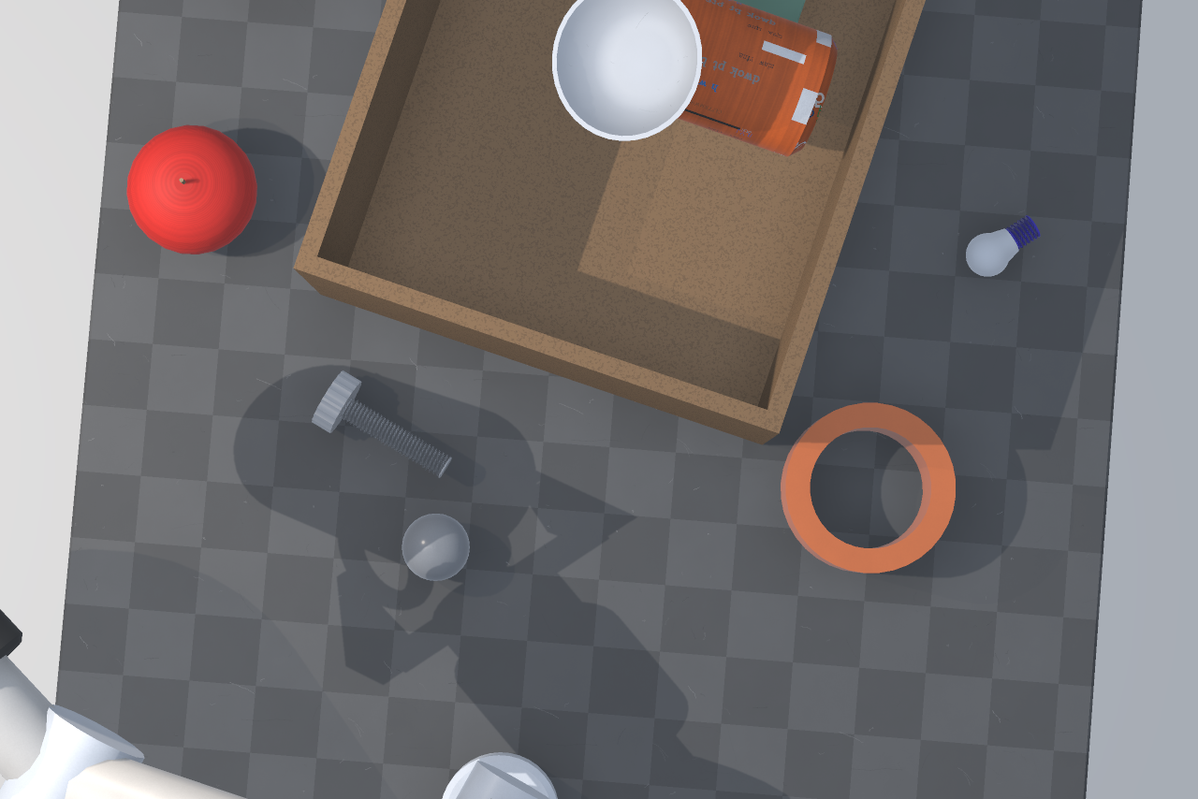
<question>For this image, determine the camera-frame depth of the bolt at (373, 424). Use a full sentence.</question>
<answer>The estimated depth of the bolt at (373, 424) from the camera is 6.0 feet.</answer>
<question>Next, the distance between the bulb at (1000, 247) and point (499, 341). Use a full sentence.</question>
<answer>Between the bulb at (1000, 247) and point (499, 341), the distance is 1.1 feet.</answer>
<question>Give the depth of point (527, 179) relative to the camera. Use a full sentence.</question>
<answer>From the viewpoint of this photo, point (527, 179) is 6.1 feet away.</answer>
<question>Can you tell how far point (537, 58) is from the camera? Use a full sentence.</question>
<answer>Along the camera's viewing axis, point (537, 58) is 6.1 feet out.</answer>
